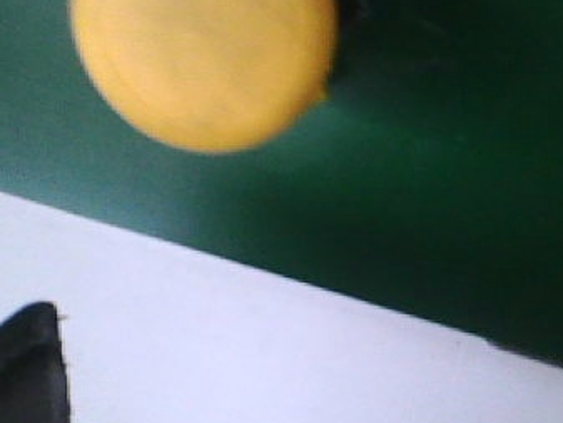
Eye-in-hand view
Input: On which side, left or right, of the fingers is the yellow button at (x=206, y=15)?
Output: Left
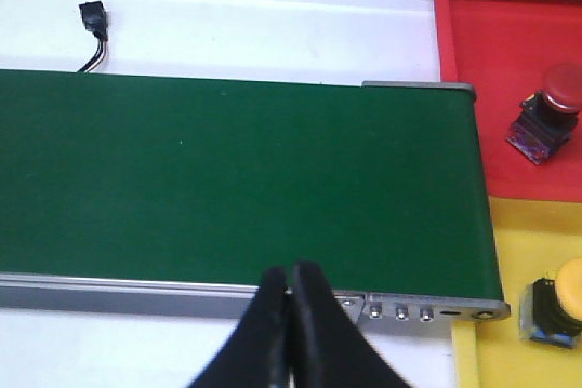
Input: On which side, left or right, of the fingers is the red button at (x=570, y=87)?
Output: Right
